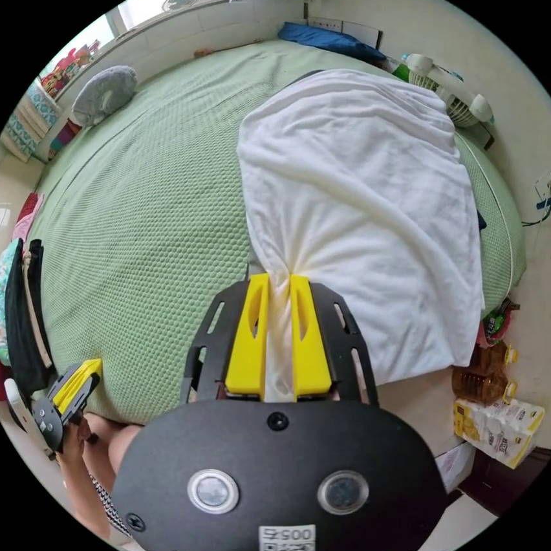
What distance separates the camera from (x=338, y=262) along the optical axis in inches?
5.26

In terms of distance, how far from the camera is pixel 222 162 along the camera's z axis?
19.5 centimetres

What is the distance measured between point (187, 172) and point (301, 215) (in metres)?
0.172

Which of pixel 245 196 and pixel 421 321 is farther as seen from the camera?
pixel 245 196

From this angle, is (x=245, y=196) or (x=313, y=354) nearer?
(x=313, y=354)

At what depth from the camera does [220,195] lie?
18.6cm

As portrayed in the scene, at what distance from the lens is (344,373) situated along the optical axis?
0.196ft

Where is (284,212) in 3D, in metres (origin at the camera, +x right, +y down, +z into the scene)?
(0.007, -0.053, 0.146)

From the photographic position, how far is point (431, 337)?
114 millimetres

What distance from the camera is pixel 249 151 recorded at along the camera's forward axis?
15.6 cm

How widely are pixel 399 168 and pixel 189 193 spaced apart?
0.224 m

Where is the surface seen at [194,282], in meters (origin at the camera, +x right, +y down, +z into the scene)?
(-0.082, 0.006, 0.172)

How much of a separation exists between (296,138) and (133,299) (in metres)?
0.247

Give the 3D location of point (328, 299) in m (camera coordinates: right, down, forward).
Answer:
(0.029, 0.013, 0.094)

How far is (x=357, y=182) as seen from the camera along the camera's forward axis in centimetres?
12.1

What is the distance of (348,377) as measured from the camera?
0.058m

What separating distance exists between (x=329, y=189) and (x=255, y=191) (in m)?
0.067

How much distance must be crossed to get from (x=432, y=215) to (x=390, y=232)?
0.046 metres

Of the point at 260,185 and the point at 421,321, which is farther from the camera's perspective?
the point at 260,185

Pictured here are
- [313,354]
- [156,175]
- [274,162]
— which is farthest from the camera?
[156,175]

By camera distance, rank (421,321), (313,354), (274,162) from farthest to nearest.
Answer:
1. (274,162)
2. (421,321)
3. (313,354)

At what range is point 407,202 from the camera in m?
0.116

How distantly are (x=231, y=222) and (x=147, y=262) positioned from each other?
113 millimetres
